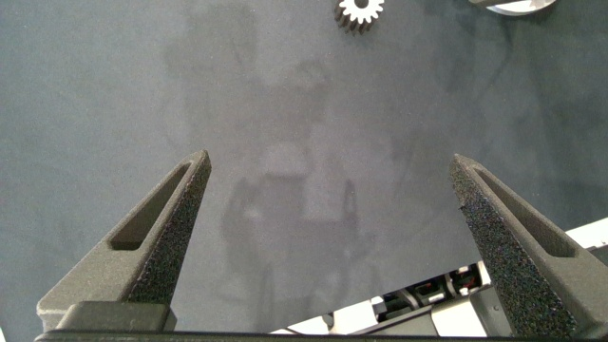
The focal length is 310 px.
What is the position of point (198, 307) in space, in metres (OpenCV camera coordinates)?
(-0.104, 0.134, 0.301)

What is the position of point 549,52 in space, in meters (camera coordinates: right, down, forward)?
(0.268, -0.129, 0.333)

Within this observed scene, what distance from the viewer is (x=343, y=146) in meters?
0.312

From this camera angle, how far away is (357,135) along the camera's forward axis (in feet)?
1.027

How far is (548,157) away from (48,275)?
1.712 ft

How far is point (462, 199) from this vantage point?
0.116m

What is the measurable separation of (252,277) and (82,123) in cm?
21.8

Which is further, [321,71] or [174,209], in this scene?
[321,71]

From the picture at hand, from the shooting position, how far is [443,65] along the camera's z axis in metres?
0.320

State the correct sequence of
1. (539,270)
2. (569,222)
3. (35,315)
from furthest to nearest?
(569,222)
(35,315)
(539,270)

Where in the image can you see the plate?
(518, 5)

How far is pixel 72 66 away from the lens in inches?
11.20

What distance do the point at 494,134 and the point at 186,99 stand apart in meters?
0.320

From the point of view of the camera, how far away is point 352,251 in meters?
0.315

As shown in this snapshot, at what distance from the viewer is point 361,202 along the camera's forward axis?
315 millimetres

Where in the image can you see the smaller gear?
[360,10]

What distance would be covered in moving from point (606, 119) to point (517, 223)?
0.382 metres

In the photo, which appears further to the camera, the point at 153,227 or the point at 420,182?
the point at 420,182

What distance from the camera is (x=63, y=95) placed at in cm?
28.4
